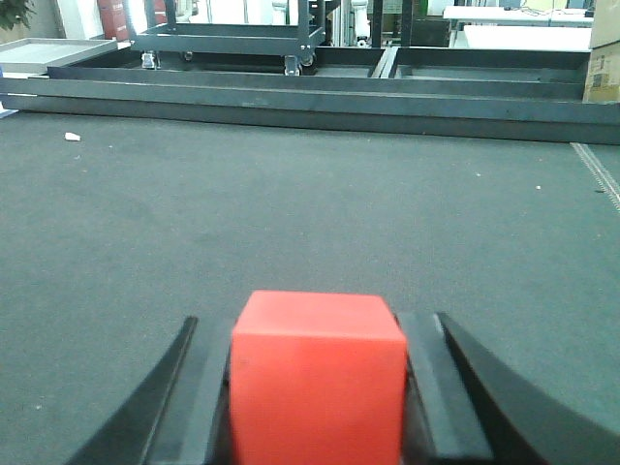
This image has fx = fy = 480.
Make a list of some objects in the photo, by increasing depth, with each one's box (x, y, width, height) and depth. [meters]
1. cardboard box: [591, 0, 29, 48], 0.924 m
2. cardboard box: [584, 42, 36, 61], 0.929 m
3. gray metal frame: [0, 47, 620, 97], 1.112 m
4. gray metal frame: [131, 0, 195, 62], 1.585 m

